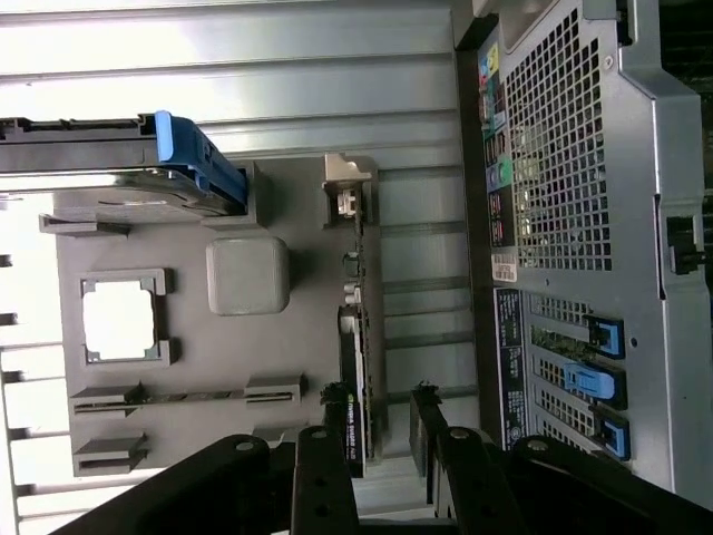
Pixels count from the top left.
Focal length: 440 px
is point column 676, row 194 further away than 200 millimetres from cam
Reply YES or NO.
NO
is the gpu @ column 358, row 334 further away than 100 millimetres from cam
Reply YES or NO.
YES
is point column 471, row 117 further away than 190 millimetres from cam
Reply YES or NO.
YES
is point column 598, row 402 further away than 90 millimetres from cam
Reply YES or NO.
YES
